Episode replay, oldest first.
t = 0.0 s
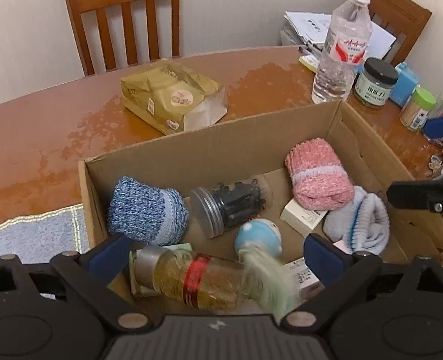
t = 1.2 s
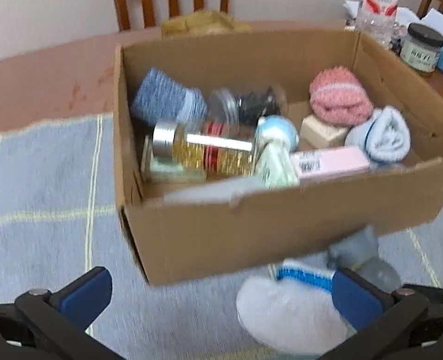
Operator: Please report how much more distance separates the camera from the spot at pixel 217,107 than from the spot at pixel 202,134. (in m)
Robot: 0.055 m.
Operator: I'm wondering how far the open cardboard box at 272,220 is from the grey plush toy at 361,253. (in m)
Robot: 0.085 m.
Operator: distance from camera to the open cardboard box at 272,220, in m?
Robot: 0.214 m.
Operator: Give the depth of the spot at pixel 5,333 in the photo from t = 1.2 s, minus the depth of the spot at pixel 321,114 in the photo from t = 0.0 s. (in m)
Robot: -0.227 m.
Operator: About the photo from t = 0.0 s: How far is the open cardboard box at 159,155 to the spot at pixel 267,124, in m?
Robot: 0.112 m.
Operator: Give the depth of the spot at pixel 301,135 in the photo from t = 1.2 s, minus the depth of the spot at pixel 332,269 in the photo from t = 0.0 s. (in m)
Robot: 0.273 m.
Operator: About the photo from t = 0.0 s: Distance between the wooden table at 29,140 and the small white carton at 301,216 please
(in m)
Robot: 0.398 m.
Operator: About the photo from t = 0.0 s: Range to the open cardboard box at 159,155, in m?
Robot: 0.253 m.
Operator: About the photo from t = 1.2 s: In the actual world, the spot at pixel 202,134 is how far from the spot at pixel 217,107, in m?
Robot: 0.067 m.
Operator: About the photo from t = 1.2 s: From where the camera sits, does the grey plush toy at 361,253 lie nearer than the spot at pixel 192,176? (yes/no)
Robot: Yes.
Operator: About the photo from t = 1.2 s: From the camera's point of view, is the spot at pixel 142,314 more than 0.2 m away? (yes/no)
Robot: Yes.
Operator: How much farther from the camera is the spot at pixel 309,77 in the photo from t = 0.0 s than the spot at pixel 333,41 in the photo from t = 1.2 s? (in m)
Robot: 0.150 m.
